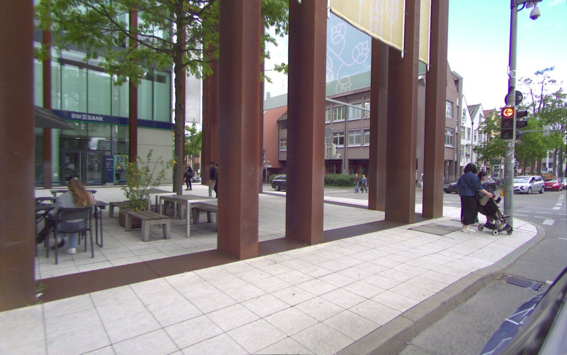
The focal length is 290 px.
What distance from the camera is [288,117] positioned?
19.9 feet

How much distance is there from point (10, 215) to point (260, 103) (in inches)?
131

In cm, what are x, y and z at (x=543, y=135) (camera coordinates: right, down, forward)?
(3133, -436, 3476)

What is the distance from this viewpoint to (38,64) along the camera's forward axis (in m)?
2.99

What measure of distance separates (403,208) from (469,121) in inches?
2295

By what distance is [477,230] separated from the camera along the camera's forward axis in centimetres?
725

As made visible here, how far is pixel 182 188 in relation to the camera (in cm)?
1075

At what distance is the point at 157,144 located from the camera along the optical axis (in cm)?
2173

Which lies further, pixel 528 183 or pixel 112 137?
pixel 528 183

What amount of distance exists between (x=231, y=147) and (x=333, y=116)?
39.7 meters

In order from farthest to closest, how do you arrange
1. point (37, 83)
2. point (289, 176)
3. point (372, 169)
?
point (372, 169) > point (289, 176) > point (37, 83)

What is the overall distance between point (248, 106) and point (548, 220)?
11057mm

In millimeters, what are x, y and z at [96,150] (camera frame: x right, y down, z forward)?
(-12080, -1490, 19297)

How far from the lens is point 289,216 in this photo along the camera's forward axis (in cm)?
613

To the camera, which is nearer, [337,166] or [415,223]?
[415,223]

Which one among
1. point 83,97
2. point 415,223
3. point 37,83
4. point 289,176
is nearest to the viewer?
point 37,83

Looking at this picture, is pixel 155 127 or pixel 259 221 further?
pixel 155 127

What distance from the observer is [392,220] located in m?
8.39

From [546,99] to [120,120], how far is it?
55420 mm

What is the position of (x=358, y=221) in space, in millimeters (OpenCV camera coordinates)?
(2227, 1267, 8250)

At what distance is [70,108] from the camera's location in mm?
18856

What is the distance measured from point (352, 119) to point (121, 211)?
36.4 m

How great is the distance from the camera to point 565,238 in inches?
274
